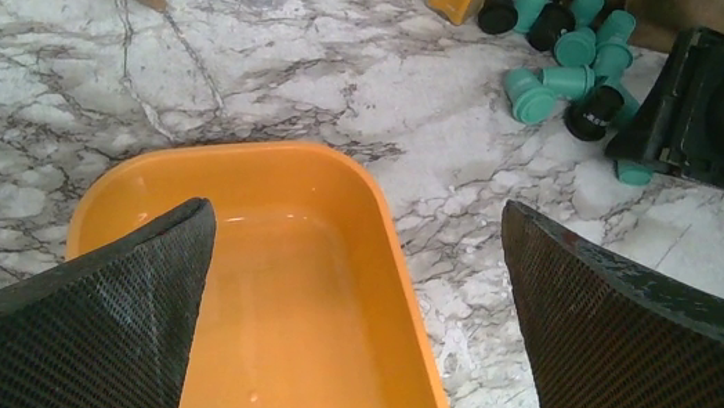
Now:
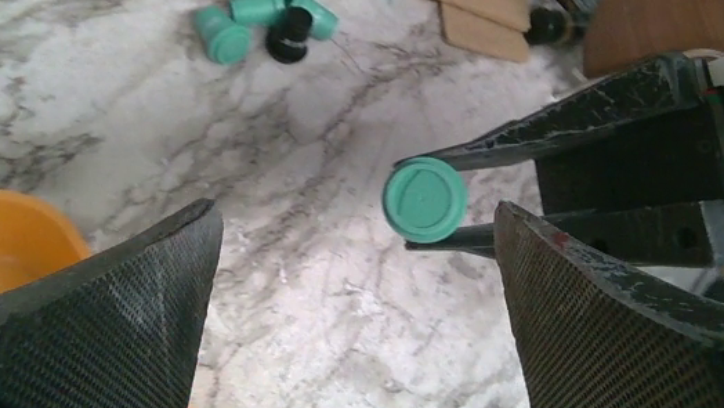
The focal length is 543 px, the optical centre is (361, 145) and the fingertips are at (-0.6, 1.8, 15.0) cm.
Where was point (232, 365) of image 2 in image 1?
[469, 402]
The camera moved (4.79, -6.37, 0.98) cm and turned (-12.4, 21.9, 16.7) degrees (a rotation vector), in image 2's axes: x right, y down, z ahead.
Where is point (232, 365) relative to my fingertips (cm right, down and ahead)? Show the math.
Match in image 1: (469, 402)
Lens distortion: small
Without the rotation = (469, 402) rotated by (12.4, -21.9, -16.7) degrees = (308, 258)
Disparity in y = 258 − 365 = -107 px
Pixels from centre = 258 − 145 = 113 px
Depth = (focal length × move down − pixels from centre × move ahead) / disparity = (543 × (-6.37) − 113 × 0.98) / (-107) = (-3458.91 − 110.74) / (-107) = -3569.65 / (-107) = 33.4 cm
Right of the camera = (x − centre x) × depth / focal length = (232 − 361) × 33.4 / 543 = -7.9 cm
Down from the camera = (y − centre y) × depth / focal length = (365 − 145) × 33.4 / 543 = 13.5 cm
From the fingertips = (right, down, depth) − fingertips = (-7.9, 13.5, 33.4) − (-0.6, 1.8, 15.0) = (-7.3, 11.7, 18.4) cm
Between the fingers? no
